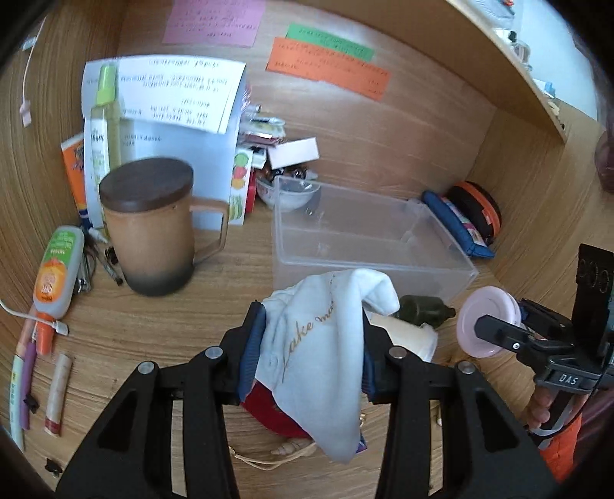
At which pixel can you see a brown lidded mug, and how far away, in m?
(150,227), 0.153 m

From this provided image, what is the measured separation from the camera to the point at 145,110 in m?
0.17

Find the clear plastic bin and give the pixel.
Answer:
(368, 246)

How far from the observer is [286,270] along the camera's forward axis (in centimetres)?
19.9

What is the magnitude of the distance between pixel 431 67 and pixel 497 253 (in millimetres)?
429

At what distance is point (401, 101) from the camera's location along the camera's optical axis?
358 millimetres

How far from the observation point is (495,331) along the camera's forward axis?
124 millimetres

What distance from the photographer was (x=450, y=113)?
0.38 m

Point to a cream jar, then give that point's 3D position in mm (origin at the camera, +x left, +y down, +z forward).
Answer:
[407,336], at (-85, 74, 177)

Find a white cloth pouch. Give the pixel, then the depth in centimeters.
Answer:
(322, 346), 9.2 centimeters

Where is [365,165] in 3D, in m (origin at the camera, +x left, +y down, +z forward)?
(-0.116, -0.166, 0.440)

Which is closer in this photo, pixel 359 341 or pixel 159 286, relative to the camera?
pixel 359 341

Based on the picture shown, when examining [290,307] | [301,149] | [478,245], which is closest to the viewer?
[290,307]

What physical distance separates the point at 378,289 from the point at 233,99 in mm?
190

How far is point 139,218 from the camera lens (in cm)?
14.3

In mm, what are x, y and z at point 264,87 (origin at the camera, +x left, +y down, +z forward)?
(67, -255, 306)

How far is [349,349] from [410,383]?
2.9cm

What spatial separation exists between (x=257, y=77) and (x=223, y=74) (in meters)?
0.18

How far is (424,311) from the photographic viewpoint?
23.2cm

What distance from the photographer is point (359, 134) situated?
394 mm

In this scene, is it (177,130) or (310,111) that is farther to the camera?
(310,111)
